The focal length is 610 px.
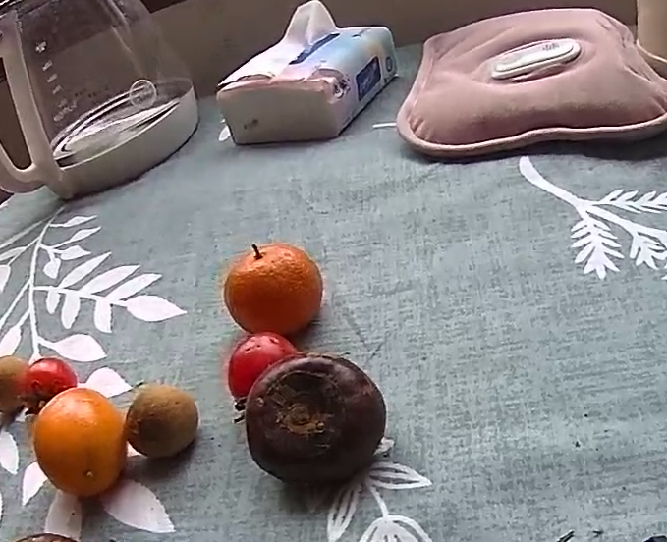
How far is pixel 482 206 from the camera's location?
0.928 ft

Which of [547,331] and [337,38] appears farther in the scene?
[337,38]

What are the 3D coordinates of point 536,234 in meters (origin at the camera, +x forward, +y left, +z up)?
(0.255, -0.088, 0.018)

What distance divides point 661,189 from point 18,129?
2.363ft

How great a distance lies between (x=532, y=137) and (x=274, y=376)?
0.672 feet

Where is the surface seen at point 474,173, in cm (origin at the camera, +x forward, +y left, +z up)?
(30.7, -7.2, 5.2)

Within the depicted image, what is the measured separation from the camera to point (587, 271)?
22.6 cm

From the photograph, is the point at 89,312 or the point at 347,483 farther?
the point at 89,312

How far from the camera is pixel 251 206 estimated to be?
33.9cm

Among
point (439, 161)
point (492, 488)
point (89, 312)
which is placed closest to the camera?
point (492, 488)

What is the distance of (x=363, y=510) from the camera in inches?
6.54

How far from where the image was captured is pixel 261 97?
0.412m

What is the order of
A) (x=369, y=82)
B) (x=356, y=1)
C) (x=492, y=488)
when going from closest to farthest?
(x=492, y=488) → (x=369, y=82) → (x=356, y=1)

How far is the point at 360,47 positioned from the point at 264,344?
0.302m

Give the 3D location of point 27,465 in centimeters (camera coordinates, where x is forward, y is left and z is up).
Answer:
(22.3, 13.1, -7.7)

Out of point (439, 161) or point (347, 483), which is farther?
point (439, 161)

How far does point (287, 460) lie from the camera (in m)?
0.171

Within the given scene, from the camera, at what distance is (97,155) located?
0.459 metres

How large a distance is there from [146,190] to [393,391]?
0.276 m

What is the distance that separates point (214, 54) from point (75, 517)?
54.7 cm

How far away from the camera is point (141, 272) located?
32.0 cm

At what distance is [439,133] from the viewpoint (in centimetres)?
33.4

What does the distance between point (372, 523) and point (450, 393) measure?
55 millimetres
